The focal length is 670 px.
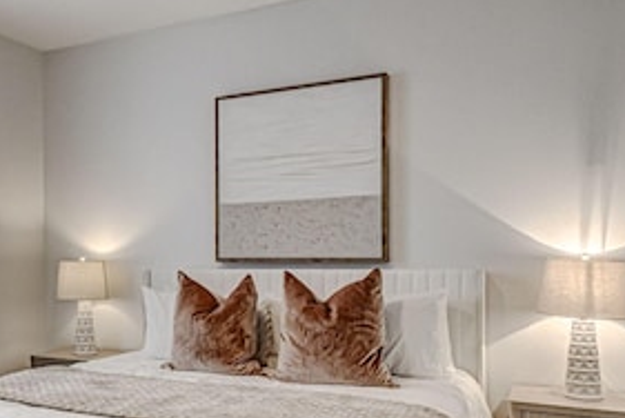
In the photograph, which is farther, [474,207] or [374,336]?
[474,207]

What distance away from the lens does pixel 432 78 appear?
3.82 m

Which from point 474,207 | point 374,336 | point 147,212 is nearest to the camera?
point 374,336

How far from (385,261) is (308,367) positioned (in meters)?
0.97

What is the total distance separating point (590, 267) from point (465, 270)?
62 centimetres

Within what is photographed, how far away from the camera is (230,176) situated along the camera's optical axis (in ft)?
13.6

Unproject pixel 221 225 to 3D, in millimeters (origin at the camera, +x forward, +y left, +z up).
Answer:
(4146, 578, -105)

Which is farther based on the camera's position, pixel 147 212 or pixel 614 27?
pixel 147 212

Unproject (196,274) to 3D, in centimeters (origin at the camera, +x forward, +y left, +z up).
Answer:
(409, 72, -41)

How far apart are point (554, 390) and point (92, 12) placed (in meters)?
3.25

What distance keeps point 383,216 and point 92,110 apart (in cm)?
215

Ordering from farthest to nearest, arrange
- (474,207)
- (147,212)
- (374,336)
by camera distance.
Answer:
(147,212)
(474,207)
(374,336)

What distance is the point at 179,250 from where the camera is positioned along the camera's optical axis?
429 cm

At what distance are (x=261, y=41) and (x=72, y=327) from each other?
2308mm

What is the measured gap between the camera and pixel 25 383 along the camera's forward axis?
2.57 metres

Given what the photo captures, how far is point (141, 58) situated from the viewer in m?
4.45

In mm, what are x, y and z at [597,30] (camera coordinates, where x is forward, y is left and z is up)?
(3594, -1258, 816)

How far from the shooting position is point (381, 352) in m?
3.16

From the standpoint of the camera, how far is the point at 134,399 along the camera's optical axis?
2403mm

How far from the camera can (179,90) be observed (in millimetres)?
4340

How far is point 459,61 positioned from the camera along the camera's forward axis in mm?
3779

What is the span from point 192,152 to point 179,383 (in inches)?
74.8

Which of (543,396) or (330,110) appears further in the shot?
(330,110)
